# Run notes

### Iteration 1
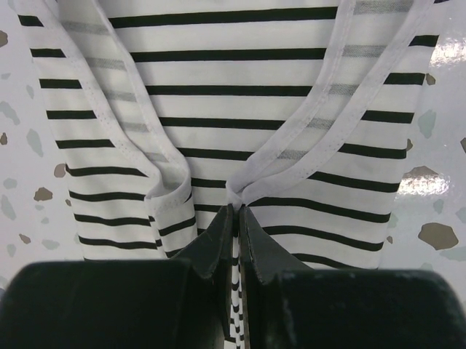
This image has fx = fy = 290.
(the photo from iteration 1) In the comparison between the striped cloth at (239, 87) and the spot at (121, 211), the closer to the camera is the striped cloth at (239, 87).

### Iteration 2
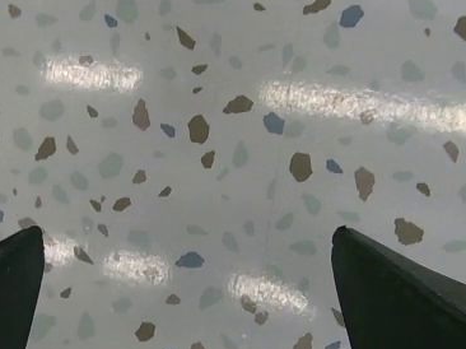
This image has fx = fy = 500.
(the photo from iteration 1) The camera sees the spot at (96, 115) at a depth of 6.9 inches.

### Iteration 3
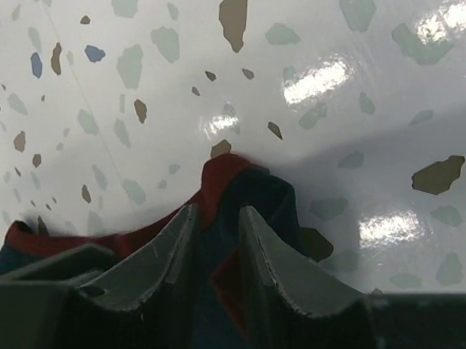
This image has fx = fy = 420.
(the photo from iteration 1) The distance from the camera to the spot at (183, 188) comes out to 6.8 inches.
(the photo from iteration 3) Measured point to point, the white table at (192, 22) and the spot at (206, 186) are 3.0 inches apart.

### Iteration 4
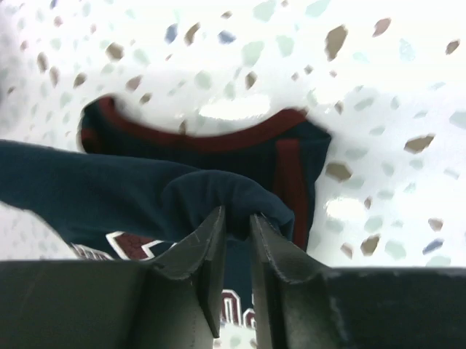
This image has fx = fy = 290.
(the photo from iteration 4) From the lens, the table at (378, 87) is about 8.5 inches away.
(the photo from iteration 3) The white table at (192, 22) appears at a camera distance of 7.2 inches.
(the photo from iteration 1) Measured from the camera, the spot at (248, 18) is 5.7 inches away.
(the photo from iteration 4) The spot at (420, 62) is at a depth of 7.9 inches.
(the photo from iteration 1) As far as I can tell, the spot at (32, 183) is 8.4 inches from the camera.
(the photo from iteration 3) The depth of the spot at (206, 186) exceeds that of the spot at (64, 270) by 1.6 inches.
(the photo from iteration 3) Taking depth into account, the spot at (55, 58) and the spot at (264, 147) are 5.7 inches apart.
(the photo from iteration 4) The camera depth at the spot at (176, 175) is 7.1 inches.
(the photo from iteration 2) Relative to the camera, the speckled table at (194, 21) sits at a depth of 13.0 inches.
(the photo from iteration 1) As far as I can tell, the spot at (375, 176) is 6.1 inches from the camera.
